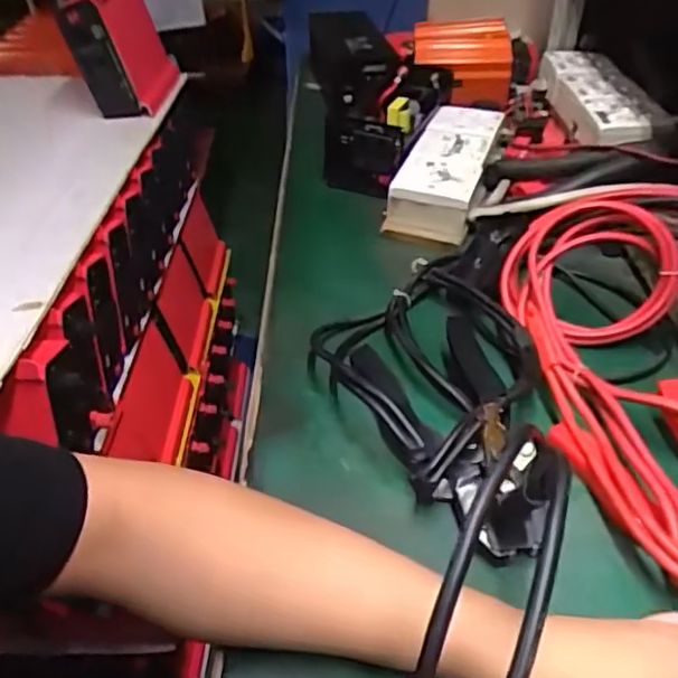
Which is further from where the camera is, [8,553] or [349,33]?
[349,33]

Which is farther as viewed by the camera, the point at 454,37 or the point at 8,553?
the point at 454,37

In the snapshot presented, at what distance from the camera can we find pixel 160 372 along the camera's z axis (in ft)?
3.090

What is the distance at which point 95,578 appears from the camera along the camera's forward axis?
366 millimetres

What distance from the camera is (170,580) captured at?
36.4 centimetres

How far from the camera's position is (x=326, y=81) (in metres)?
0.986

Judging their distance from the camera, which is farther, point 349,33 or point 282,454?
point 349,33

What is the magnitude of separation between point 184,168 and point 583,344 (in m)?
0.650

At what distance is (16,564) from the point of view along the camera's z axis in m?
0.430

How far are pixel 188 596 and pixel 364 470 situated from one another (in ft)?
0.542

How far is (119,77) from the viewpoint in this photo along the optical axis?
2.679 ft

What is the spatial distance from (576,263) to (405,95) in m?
0.352

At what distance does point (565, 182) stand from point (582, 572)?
0.434 m

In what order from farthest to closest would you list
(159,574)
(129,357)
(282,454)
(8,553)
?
(129,357) > (282,454) > (8,553) > (159,574)

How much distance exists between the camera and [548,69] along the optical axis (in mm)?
895

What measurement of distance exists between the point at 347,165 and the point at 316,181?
0.150 ft

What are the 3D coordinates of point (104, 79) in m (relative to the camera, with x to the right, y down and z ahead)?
(-0.282, -0.312, 0.813)

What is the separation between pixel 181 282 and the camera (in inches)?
41.83

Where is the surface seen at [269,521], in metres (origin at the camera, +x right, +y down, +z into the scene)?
(-0.040, 0.104, 0.385)

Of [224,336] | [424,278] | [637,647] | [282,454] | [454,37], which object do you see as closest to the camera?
[637,647]

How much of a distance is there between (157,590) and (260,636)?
6.1 centimetres

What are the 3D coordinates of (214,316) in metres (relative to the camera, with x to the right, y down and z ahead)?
(-0.201, -0.037, 1.089)

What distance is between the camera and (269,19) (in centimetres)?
190.6
